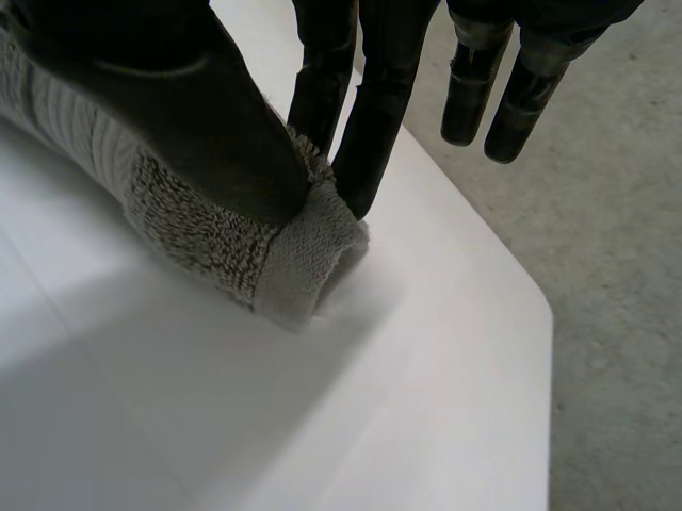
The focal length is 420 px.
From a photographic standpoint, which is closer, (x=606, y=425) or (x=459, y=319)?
(x=459, y=319)

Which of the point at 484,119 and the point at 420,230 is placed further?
the point at 484,119

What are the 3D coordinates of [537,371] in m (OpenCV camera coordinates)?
(0.191, 0.113, 0.397)

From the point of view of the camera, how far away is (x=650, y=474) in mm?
583

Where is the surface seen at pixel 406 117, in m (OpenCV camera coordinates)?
(0.100, -0.195, 0.607)

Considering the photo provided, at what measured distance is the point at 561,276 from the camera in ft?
1.869

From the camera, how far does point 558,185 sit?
54.3 cm

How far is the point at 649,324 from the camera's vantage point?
53.5 centimetres

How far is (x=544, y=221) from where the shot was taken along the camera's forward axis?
0.562 metres

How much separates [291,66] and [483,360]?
0.352m

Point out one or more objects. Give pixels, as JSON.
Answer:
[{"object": "towel", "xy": [213, 229]}]

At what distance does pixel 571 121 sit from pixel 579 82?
1.81 inches

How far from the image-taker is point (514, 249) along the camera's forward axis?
587 millimetres

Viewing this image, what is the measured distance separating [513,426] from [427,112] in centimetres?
43.7

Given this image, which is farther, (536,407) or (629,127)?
(629,127)

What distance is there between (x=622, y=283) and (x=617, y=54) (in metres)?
0.279

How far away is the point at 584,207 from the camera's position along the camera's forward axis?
536mm

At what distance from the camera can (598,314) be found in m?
0.561
